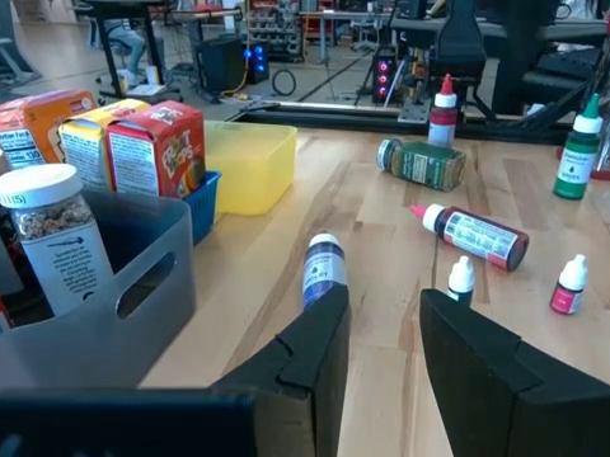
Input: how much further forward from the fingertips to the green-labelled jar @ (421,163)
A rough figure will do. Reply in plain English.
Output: Something like 394 mm.
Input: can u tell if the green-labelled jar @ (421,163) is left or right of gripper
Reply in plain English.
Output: Right, as far as I can tell.
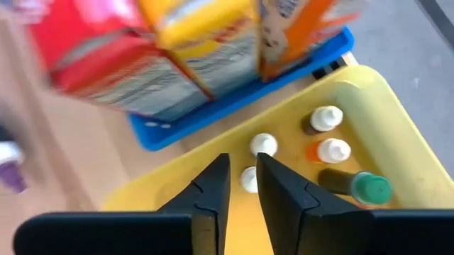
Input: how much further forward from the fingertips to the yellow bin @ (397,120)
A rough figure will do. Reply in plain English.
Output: Something like 33 mm.
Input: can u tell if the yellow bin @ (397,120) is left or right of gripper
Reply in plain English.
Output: Right, as far as I can tell.
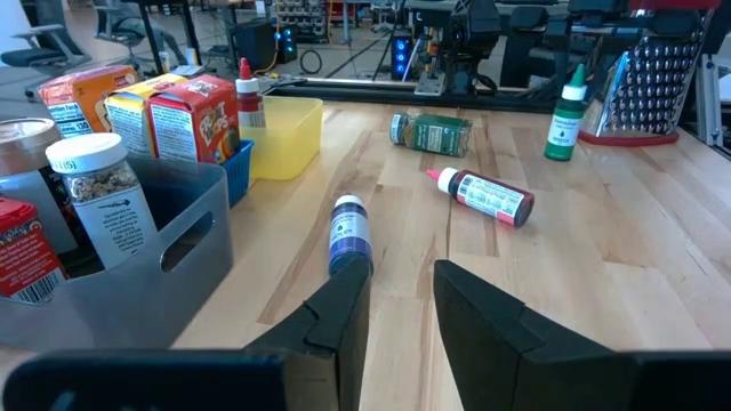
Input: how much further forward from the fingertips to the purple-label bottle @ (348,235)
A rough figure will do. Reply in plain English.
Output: Something like 177 mm.
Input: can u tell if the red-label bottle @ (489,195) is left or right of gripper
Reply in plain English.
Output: Right, as far as I can tell.
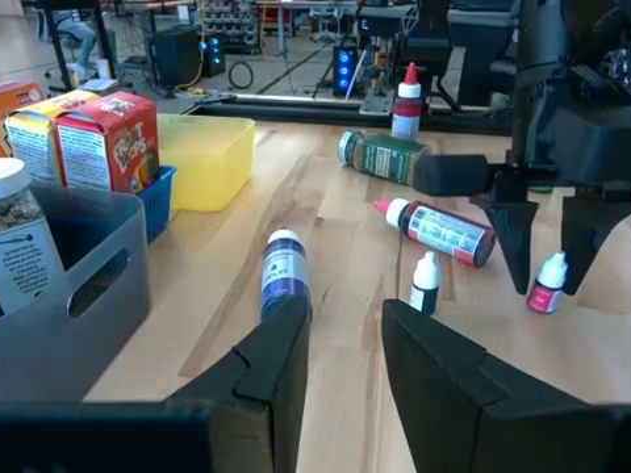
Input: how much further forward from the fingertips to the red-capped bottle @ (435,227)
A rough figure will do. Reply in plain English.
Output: Something like 252 mm.
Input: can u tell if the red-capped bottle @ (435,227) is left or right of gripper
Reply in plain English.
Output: Right, as far as I can tell.
